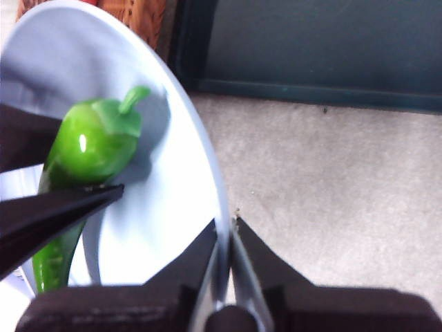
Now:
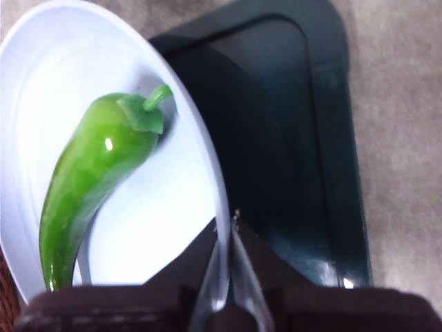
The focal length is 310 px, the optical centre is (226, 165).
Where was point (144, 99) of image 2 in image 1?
moved
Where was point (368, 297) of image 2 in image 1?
on the gripper
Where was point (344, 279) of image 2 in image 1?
out of view
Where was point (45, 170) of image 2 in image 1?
out of view
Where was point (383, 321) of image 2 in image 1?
on the gripper
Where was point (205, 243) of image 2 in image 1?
on the gripper
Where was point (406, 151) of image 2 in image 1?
out of view
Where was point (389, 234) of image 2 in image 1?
out of view
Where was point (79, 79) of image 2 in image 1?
out of view
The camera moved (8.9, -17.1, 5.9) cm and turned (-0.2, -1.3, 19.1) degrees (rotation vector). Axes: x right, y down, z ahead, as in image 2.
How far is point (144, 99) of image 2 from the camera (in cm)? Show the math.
Same point in image 1: it moved, so can't triangulate
Estimated depth ≈ 12.9 cm
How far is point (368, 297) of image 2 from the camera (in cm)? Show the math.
Same point in image 1: it moves with the camera, so can't triangulate
Estimated depth ≈ 5.6 cm
